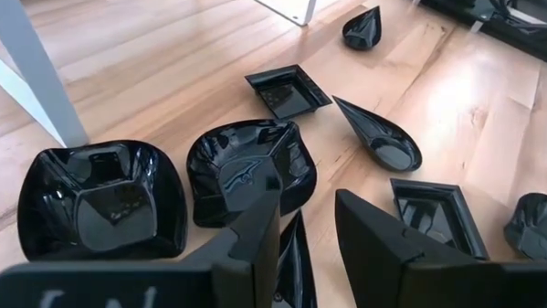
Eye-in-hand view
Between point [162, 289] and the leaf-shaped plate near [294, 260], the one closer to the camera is point [162, 289].
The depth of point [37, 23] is 31.1 cm.
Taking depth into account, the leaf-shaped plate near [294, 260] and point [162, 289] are 15.5 cm apart.
